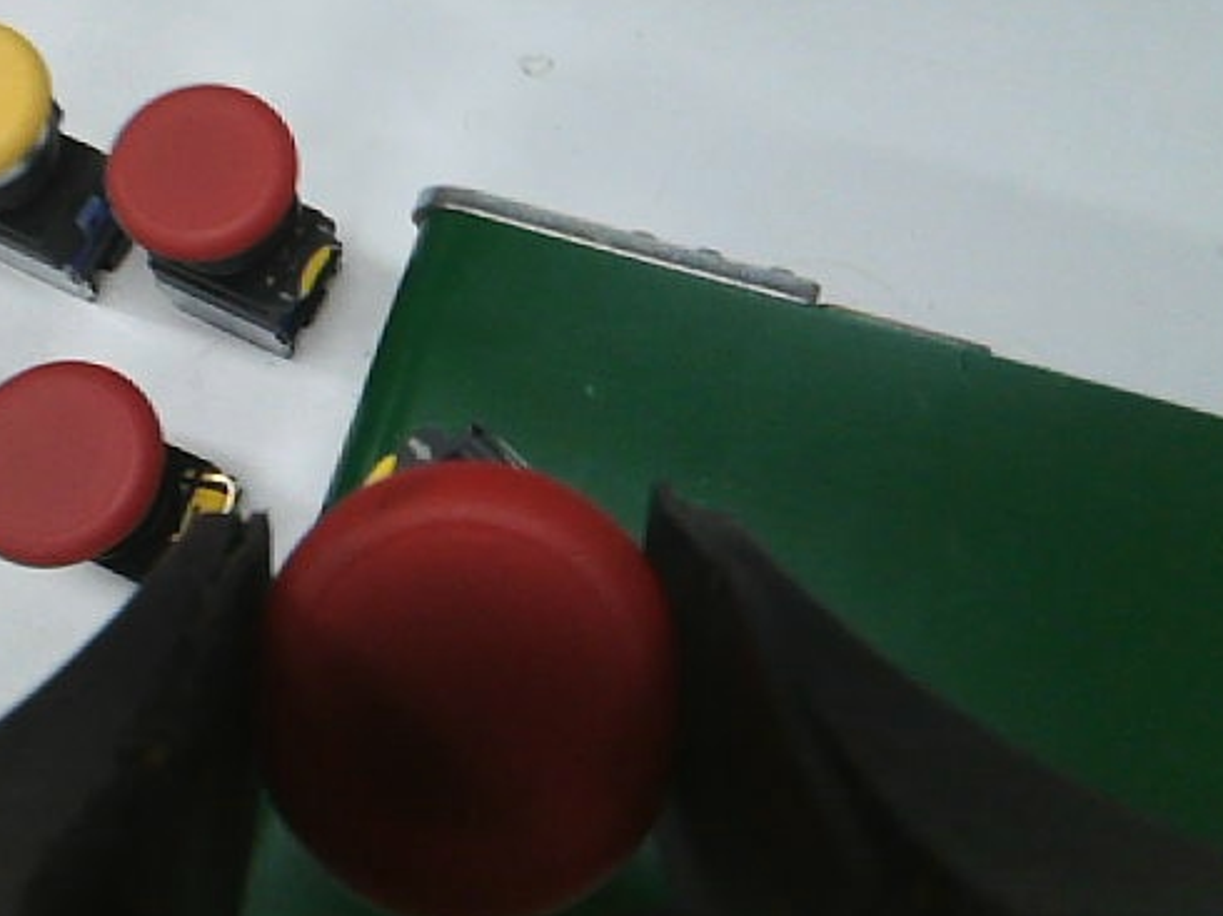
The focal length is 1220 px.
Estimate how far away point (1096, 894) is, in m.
0.06
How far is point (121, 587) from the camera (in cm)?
28.9
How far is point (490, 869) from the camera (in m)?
0.10
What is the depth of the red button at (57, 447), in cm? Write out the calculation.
Real size ≈ 3.7 cm
Opposite edges: (57, 363), (57, 565)
Apparent size = 565 - 363 = 202 px
Distance from the camera = focal length × real size / apparent size = 1220 × 3.7 / 202 = 22.3 cm
